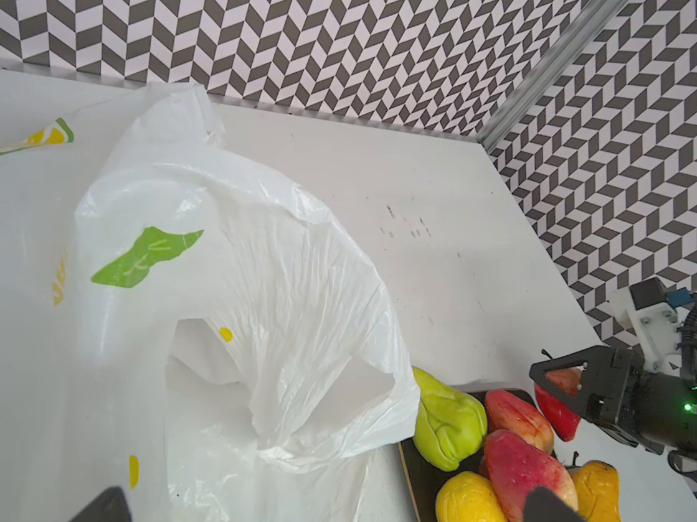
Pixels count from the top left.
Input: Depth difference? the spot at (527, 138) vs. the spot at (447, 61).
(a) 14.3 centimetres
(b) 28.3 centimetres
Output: a
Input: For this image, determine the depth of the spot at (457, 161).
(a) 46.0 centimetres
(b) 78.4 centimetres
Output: b
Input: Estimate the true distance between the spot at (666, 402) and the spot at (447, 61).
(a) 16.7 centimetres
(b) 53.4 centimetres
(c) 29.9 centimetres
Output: b
